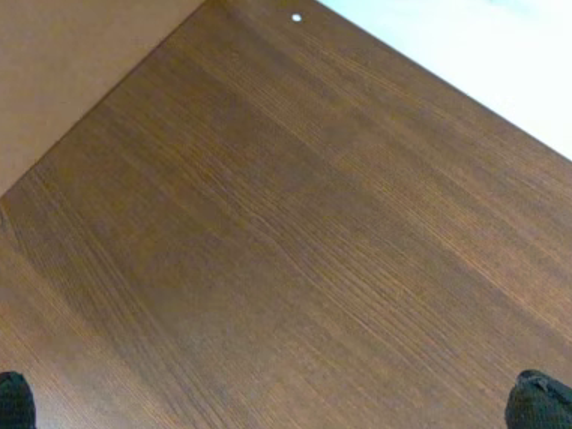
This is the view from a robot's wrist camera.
In terms of depth, which comes first from the camera: point (17, 399) or point (174, 86)?
Point (17, 399).
Camera-to-point (63, 387) range? No need to be exact.
448 mm.
Point (111, 2) is how far from the camera? No need to be exact.
486 mm.
How far does point (233, 204) lie from the point of view of this shot? No need to be exact.
496 mm.
Can you measure point (17, 399) to point (174, 86)? No need to be exact.
501 mm.
